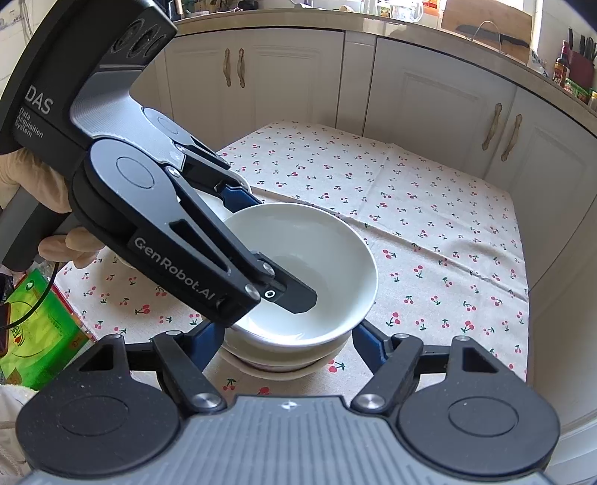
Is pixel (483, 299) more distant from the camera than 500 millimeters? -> no
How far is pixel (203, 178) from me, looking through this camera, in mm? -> about 170 millimeters
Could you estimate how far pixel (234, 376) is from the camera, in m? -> about 0.215 meters
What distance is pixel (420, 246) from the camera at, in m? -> about 0.319 meters
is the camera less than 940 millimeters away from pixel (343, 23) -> yes
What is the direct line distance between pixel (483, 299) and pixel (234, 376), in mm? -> about 284 millimeters
